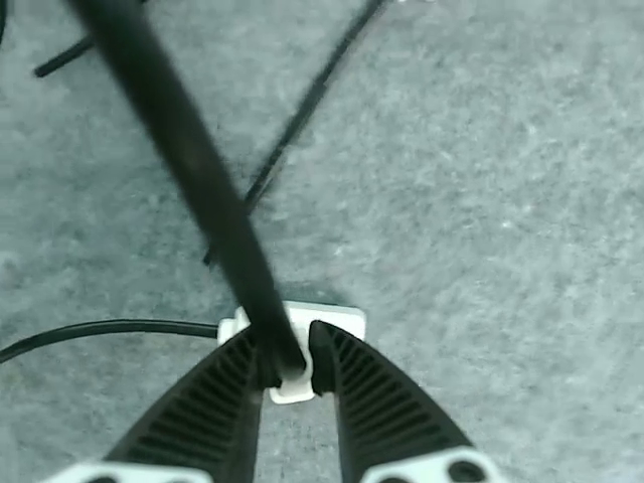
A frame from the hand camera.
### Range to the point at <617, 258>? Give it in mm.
172 millimetres.

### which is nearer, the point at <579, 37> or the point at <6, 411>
The point at <579, 37>.

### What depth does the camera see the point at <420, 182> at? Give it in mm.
176 millimetres.

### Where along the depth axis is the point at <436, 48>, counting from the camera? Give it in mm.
173 millimetres.

